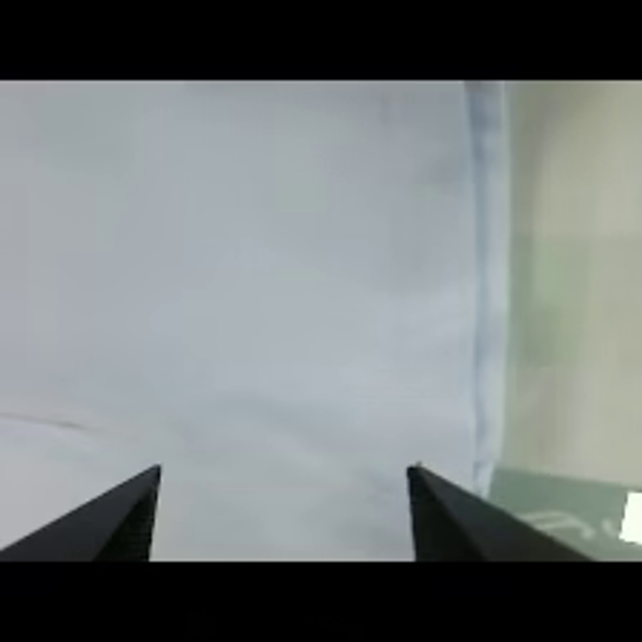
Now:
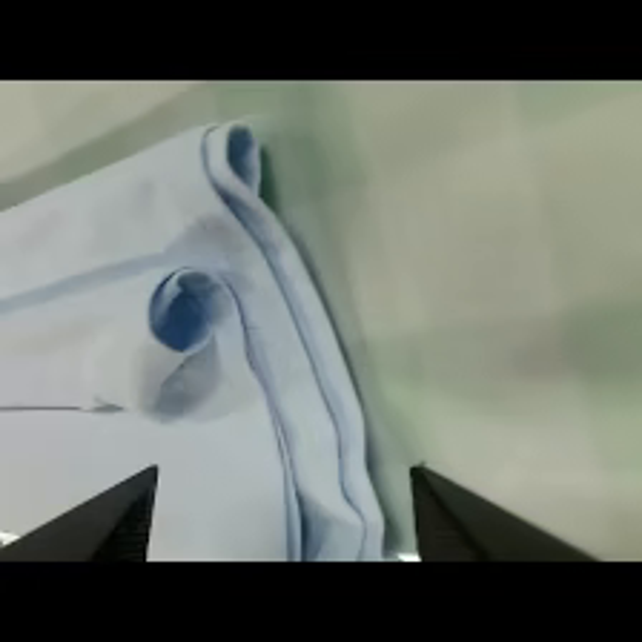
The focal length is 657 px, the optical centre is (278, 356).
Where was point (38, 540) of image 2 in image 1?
on the gripper
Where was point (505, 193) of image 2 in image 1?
out of view
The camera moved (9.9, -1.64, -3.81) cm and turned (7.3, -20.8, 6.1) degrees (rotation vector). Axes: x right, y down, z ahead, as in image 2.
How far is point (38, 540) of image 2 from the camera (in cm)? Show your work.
In image 1: it moves with the camera, so can't triangulate
Depth ≈ 14.1 cm
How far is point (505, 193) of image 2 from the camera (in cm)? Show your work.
In image 1: out of view, so can't triangulate
Depth ≈ 15.6 cm
